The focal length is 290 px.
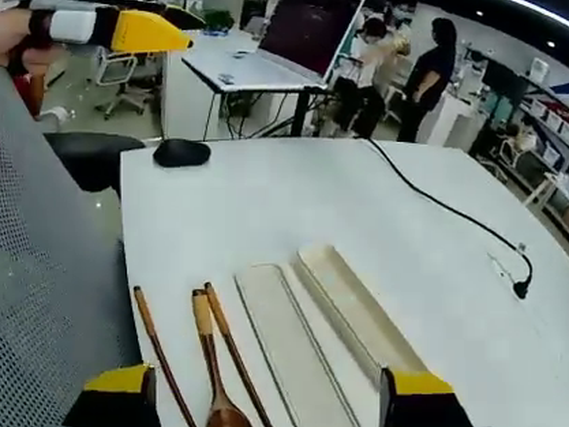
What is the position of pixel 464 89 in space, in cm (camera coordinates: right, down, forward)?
(291.4, -206.2, 368.5)

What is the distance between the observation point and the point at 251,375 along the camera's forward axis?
0.231m

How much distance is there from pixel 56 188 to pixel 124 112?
286.7cm

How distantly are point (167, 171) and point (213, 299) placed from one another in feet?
0.876

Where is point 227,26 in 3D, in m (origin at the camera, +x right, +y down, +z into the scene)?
(-0.562, -2.042, 2.605)

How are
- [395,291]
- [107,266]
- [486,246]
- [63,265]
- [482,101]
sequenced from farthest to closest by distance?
[482,101] > [486,246] > [395,291] > [107,266] > [63,265]

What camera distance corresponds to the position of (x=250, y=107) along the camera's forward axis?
8.592ft

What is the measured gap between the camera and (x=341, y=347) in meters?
0.274

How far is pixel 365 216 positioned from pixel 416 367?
268 mm

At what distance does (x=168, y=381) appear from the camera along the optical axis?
0.207 meters

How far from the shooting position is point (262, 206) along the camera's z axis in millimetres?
428

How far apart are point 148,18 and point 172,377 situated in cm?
28.1

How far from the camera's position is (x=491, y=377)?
0.875ft

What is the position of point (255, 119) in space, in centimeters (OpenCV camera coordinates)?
(-25.2, -87.7, 257.1)

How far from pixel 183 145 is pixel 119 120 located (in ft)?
8.052

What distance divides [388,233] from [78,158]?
0.876 meters

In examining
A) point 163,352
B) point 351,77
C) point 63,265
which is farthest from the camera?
point 351,77

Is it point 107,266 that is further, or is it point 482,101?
point 482,101

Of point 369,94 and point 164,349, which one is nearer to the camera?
point 164,349

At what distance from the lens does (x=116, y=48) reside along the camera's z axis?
14.3 centimetres

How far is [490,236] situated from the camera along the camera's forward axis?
54.5 cm

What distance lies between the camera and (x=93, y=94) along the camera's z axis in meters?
2.823

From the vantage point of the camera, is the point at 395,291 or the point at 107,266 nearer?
the point at 107,266
